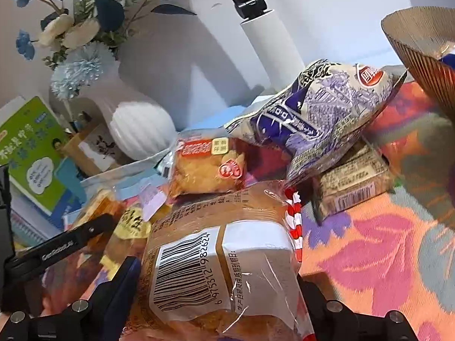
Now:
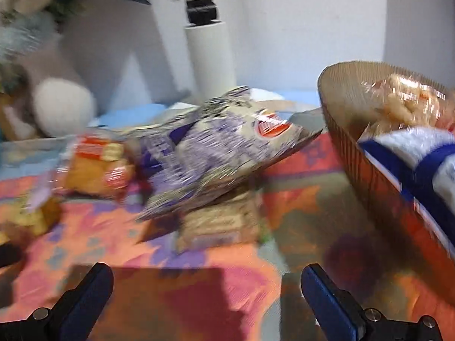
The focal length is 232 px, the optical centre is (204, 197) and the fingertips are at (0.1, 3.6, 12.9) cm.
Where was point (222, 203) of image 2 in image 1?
[347, 161]
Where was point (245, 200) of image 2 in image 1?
[368, 153]
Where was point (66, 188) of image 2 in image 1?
[178, 194]
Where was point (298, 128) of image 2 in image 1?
[389, 74]
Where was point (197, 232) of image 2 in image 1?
[337, 191]
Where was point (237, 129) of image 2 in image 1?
[345, 83]
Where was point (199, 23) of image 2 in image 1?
[252, 16]
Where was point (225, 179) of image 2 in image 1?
[352, 128]
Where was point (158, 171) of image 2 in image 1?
[290, 135]
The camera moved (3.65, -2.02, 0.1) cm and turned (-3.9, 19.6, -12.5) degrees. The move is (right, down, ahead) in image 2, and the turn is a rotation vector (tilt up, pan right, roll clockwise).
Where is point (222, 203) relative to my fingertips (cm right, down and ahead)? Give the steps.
Same point in image 1: (347, 161)
Lens distortion: too large to triangulate
Estimated depth ≈ 14.2 cm
Right of the camera = (x - centre x) * depth / focal length = (222 - 204) * 14.2 / 232 = 1.1 cm
Down from the camera = (y - centre y) * depth / focal length = (203 - 197) * 14.2 / 232 = 0.4 cm
From the fingertips = (right, down, depth) - fingertips = (1.1, 0.4, 14.2) - (0.1, 3.6, 12.9) = (1.0, -3.2, 1.3) cm
Between the fingers? no
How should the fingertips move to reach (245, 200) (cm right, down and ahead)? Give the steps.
Same point in image 1: (368, 153)
Lens distortion: large, but it has little effect on this depth
With the camera's turn undone = (368, 153) rotated by (3.9, -19.6, 12.5) degrees = (276, 168)
Parallax in y = 168 - 200 = -32 px
Pixels from centre = 168 - 197 = -29 px
Depth = (focal length * move down - pixels from centre * move ahead) / parallax = (232 * (-2.02) - (-29) * 0.1) / (-32) = (-468.64 - (-2.9)) / (-32) = -465.74 / (-32) = 14.6 cm
Right of the camera = (x - centre x) * depth / focal length = (245 - 204) * 14.6 / 232 = 2.6 cm
Down from the camera = (y - centre y) * depth / focal length = (200 - 197) * 14.6 / 232 = 0.2 cm
From the fingertips = (right, down, depth) - fingertips = (2.6, 0.2, 14.6) - (0.1, 3.6, 12.9) = (2.5, -3.4, 1.7) cm
Between the fingers? no
